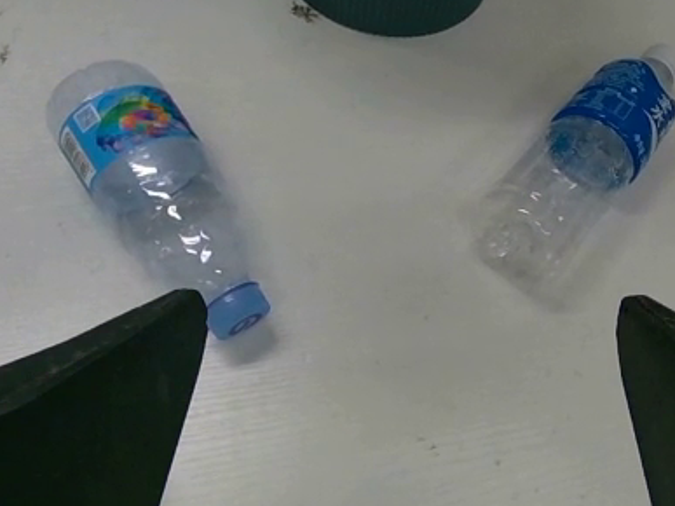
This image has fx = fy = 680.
Prompt: Should the operator aim the camera further left or right to frame the blue-label bottle at <590, 159> in the middle?
a: right b: left
Response: a

Prompt: To tow the blue-cap bottle at <143, 175> farther from the blue-label bottle at <590, 159>, which way should the robot drag it, left or right?
a: left b: right
Response: a

